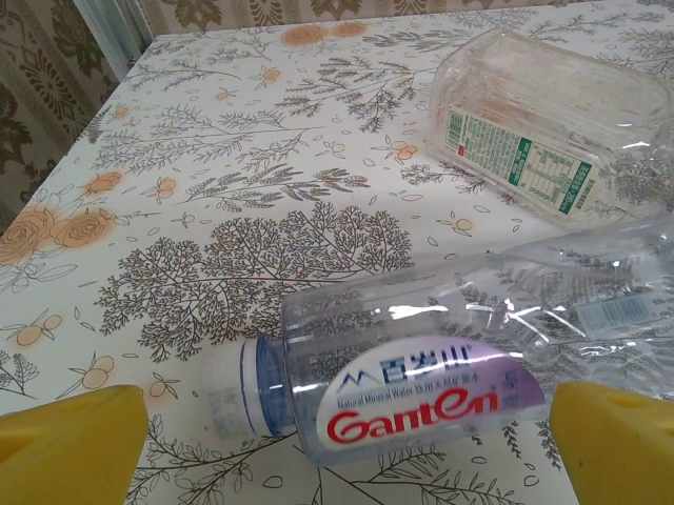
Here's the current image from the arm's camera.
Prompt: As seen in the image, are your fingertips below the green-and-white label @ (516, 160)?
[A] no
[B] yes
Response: B

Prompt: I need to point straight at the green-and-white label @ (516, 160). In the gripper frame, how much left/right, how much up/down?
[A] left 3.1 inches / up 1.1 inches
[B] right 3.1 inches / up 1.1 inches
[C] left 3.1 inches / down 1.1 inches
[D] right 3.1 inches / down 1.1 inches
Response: B

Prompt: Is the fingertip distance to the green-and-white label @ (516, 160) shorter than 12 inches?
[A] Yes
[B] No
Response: A

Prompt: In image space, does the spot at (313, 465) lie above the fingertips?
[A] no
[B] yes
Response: A

